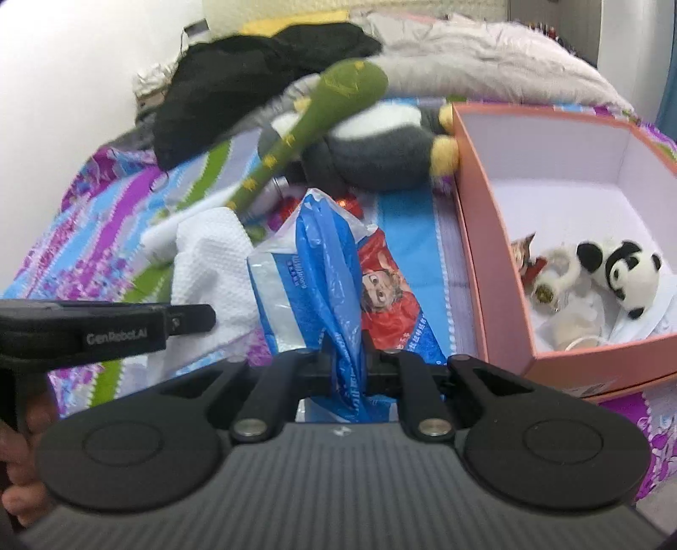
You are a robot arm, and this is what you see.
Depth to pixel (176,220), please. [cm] 39.9 cm
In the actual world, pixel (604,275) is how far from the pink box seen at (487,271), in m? 0.151 m
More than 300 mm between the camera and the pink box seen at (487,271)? No
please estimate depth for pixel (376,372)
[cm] 9.8 cm
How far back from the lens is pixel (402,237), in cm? 37.1 cm
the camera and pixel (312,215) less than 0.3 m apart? Yes
